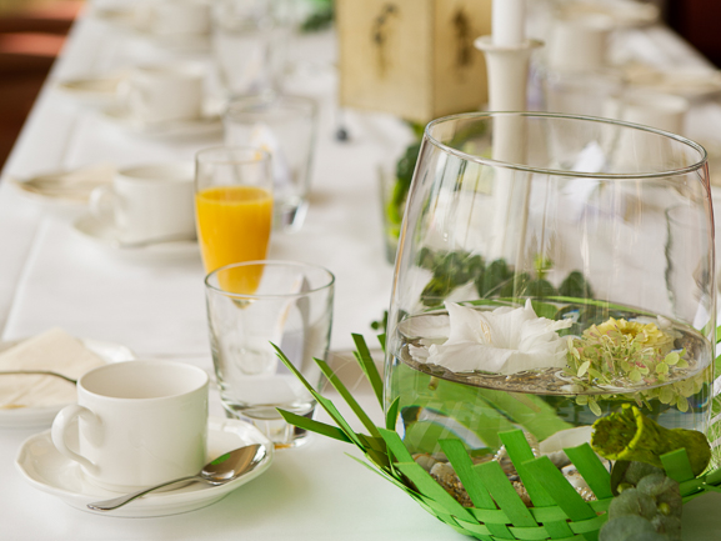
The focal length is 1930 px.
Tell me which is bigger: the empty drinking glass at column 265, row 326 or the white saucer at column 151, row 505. the white saucer
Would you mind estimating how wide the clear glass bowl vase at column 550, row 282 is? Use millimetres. 202 mm
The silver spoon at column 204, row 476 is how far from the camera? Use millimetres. 1141 mm
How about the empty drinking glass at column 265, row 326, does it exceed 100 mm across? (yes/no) no
